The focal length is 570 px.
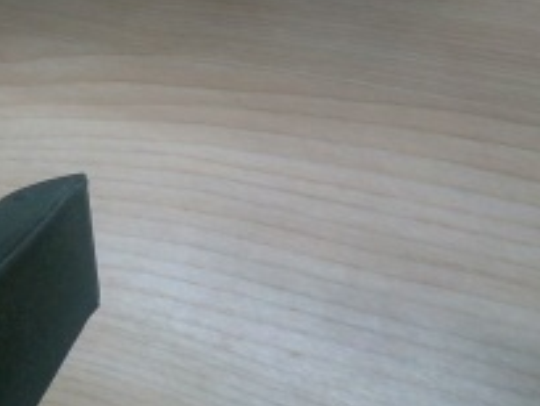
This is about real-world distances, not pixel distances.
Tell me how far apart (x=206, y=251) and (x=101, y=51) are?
0.096 meters

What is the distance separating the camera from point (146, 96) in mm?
190

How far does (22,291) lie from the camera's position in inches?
2.88

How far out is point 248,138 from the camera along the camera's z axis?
0.564 feet

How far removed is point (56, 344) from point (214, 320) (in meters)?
0.064

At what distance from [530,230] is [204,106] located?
10.3cm

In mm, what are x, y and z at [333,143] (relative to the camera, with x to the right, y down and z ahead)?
(18, -17, 164)

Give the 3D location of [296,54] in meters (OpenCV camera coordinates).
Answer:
(0.009, -0.049, 0.187)

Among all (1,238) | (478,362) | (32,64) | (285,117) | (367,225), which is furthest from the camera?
(32,64)

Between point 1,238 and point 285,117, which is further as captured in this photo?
point 285,117

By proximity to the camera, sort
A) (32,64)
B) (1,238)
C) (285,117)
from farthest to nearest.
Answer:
(32,64) → (285,117) → (1,238)

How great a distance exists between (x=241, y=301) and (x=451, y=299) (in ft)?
0.167

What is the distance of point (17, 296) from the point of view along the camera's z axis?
7.2cm

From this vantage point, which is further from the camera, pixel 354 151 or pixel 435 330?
pixel 354 151

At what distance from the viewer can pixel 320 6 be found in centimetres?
19.7

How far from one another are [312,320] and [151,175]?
2.63 inches

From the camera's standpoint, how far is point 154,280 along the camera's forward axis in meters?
0.153

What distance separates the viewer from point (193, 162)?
0.171 meters

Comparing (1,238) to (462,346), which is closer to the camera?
(1,238)

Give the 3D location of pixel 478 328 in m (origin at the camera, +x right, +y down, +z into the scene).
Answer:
(0.047, 0.028, 0.130)

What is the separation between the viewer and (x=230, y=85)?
185 mm

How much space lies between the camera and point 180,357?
141mm

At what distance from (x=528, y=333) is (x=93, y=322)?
10.5 cm
